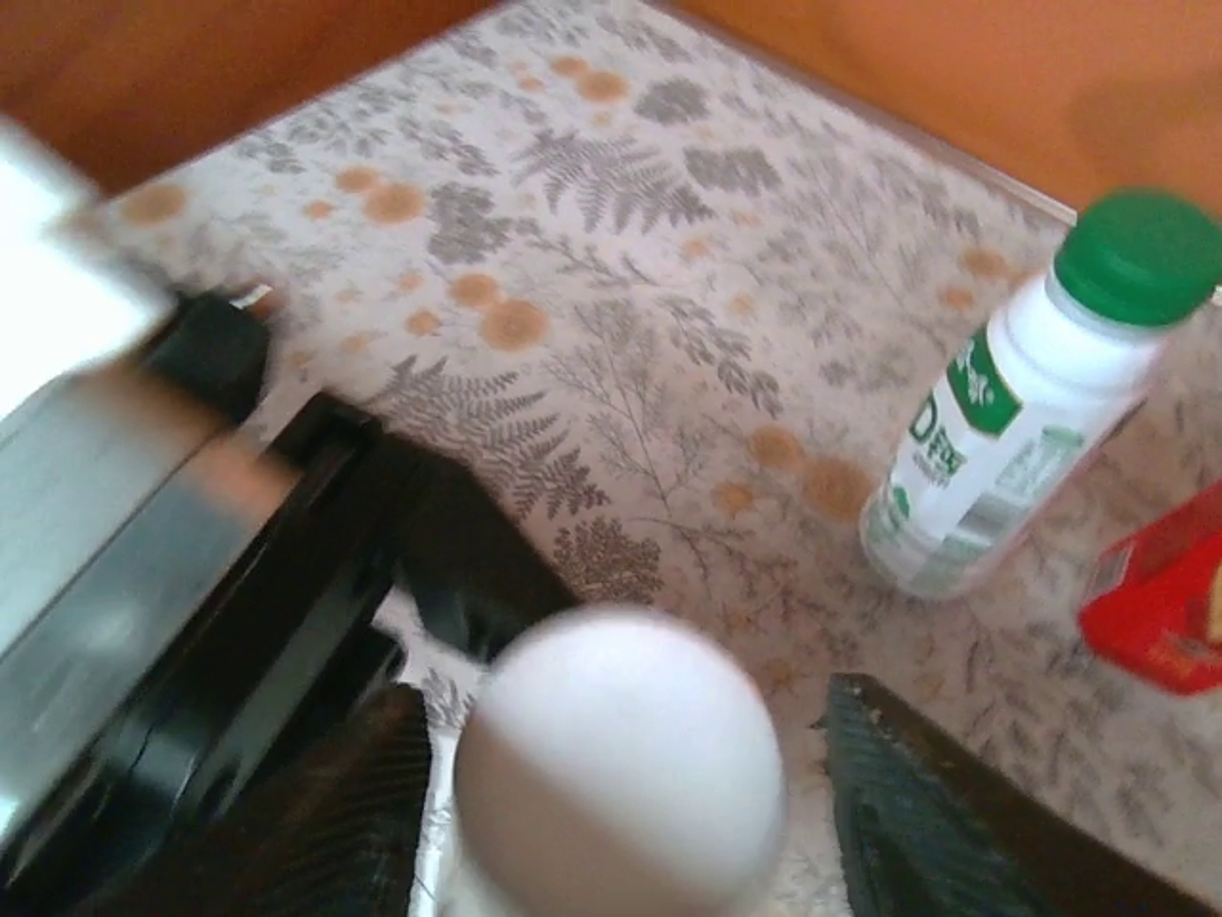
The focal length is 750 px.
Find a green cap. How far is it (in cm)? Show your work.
Position in the image: (1138, 258)
Edge pixels: (1104, 317), (1182, 201)
Size in the image = sqrt((1182 - 1104)^2 + (317 - 201)^2) = 140 px
Real size: about 3.9 cm
Distance = focal length * real size / size in the image = 750 * 3.9 / 140 = 20.9 cm
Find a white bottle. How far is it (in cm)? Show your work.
Position in the image: (1062, 362)
Edge pixels: (976, 334), (1099, 442)
Size in the image = sqrt((1099 - 976)^2 + (442 - 334)^2) = 164 px
Real size: about 5.2 cm
Distance = focal length * real size / size in the image = 750 * 5.2 / 164 = 23.8 cm
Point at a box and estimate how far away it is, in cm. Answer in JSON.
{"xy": [1152, 610], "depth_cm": 29.9}
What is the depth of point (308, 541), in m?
0.129
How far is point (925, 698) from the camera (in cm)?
33.4
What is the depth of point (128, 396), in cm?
7.0
